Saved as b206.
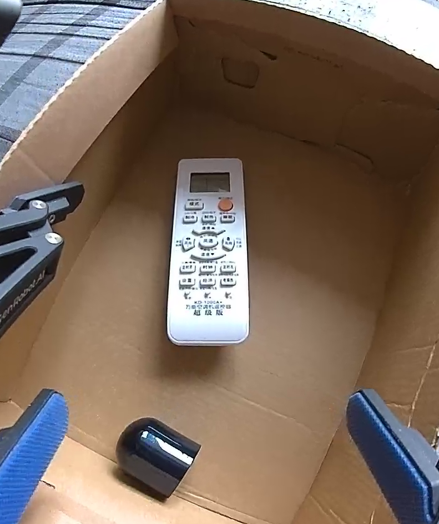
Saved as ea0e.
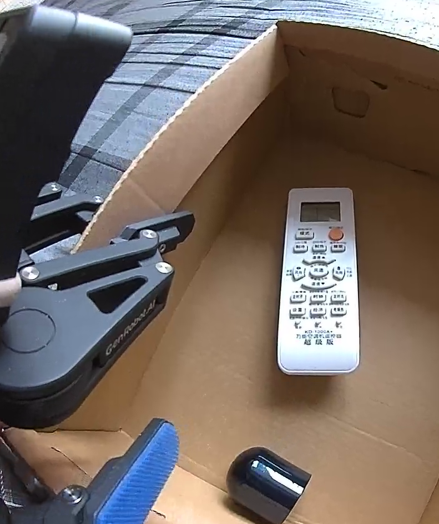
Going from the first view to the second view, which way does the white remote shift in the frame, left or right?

right

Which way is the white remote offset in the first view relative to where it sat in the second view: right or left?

left

